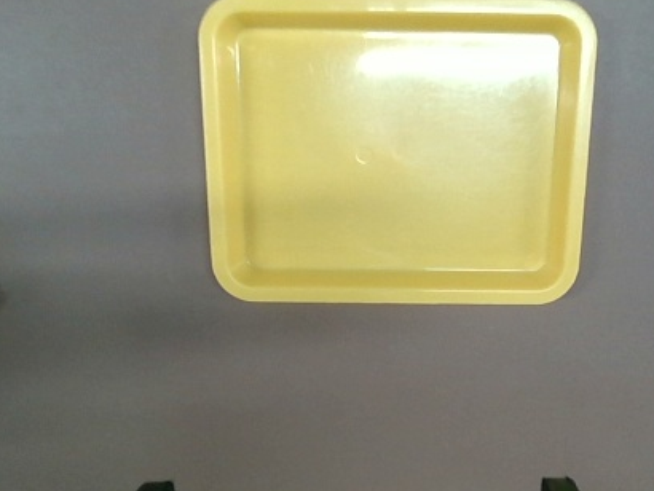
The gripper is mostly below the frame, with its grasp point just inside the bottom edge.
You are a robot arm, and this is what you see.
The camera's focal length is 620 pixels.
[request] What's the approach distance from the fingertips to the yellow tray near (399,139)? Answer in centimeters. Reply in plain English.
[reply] Projected onto the approach axis, the distance from the fingertips to the yellow tray near (399,139) comes to 41.2 centimeters.
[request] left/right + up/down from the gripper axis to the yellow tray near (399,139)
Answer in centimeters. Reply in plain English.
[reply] The alignment correction needed for the yellow tray near (399,139) in the tool frame is 1.3 centimeters to the right and 12.7 centimeters up.
